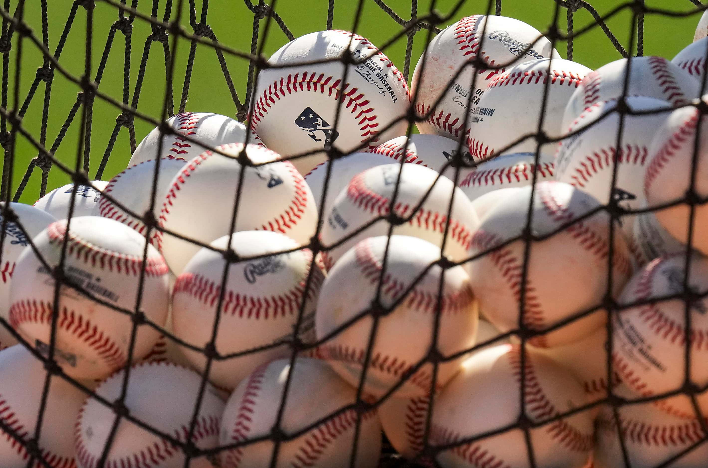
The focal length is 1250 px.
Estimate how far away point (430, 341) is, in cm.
56.3
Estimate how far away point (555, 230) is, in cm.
56.1
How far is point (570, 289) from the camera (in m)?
0.557
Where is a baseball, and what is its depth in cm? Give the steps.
Pixel: (547, 263)
Endpoints: (529, 341), (570, 185)
Apparent span = sqrt((570 - 529)^2 + (341 - 185)^2) = 161 px
True span ≈ 7.3 cm
Depth = focal length * true span / apparent span = 1250 * 7.3 / 161 = 56.7 cm
